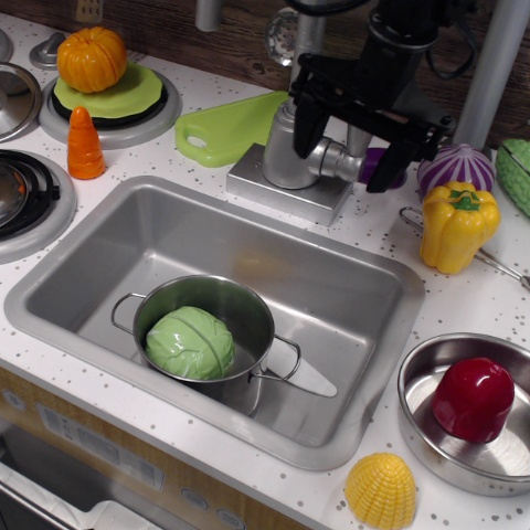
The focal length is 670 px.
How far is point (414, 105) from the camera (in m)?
0.406
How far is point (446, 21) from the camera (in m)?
0.355
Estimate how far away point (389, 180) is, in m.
0.435
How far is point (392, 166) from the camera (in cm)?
42.5
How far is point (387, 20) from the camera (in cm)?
36.7
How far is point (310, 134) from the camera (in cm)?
44.4
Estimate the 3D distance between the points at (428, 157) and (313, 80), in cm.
8.7
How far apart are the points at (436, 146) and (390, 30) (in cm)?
8.3
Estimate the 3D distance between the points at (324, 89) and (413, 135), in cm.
6.3
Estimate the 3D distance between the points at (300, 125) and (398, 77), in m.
0.076
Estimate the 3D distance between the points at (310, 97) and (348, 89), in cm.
2.6
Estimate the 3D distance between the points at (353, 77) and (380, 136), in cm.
4.6
